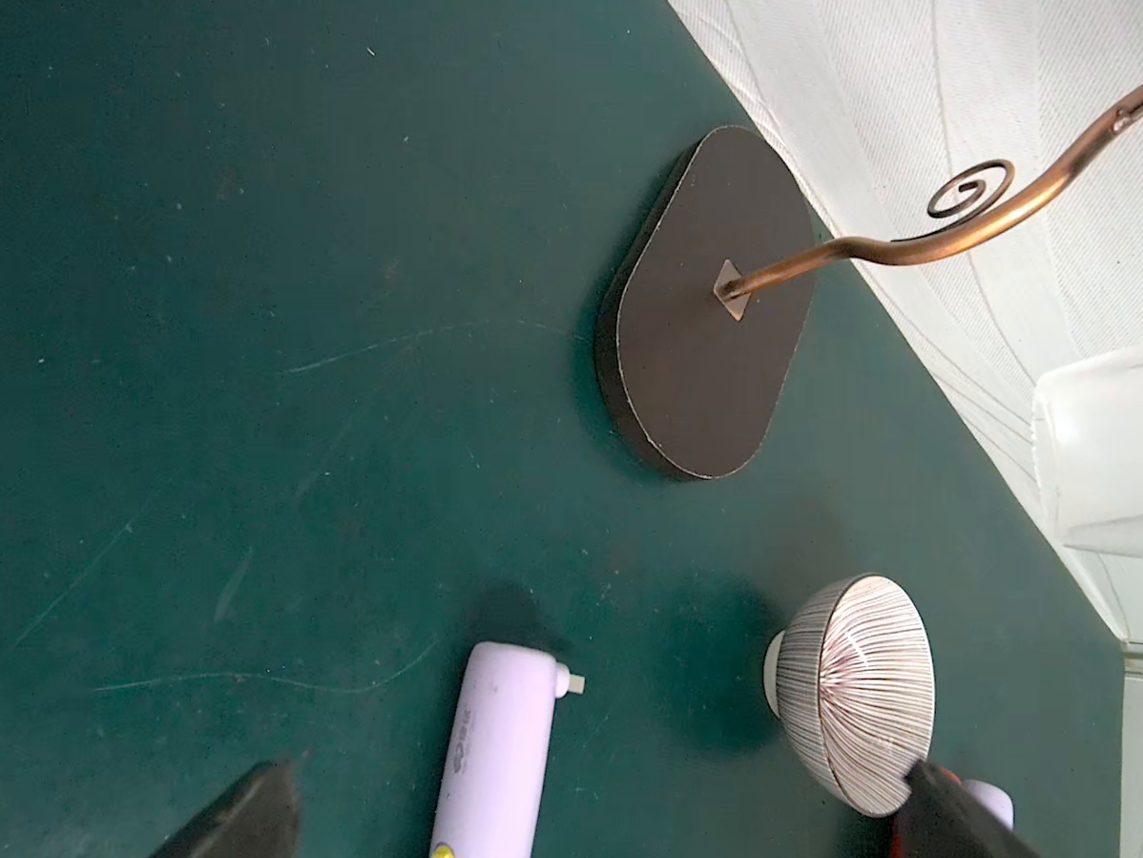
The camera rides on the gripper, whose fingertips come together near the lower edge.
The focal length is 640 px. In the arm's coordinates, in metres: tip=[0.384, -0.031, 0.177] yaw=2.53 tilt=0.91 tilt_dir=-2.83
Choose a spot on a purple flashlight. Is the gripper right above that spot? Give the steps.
Purple flashlight: at (490, 811)
Going straight down, the gripper lands at: (308, 680)
Offset right in the image ≈ 0.056 m
Offset up in the image ≈ -0.041 m
Image right, in the arm's axes = (cos(yaw), sin(yaw)) = (cos(2.53), sin(2.53)) = (-0.819, 0.574)
Image up, in the arm's axes = (-sin(yaw), cos(yaw)) = (-0.574, -0.819)
Move = offset right × image right + offset up × image up = 0.056 × (-0.819, 0.574) + (-0.041) × (-0.574, -0.819) = (-0.022, 0.066) m
Target = tip + move = (0.384, -0.031) + (-0.022, 0.066) = (0.362, 0.035) m
Distance to move = √((-0.022)² + 0.066²) = 0.070 m
Lined up (within 0.02 m)? 0.070 ≥ 0.02, so no
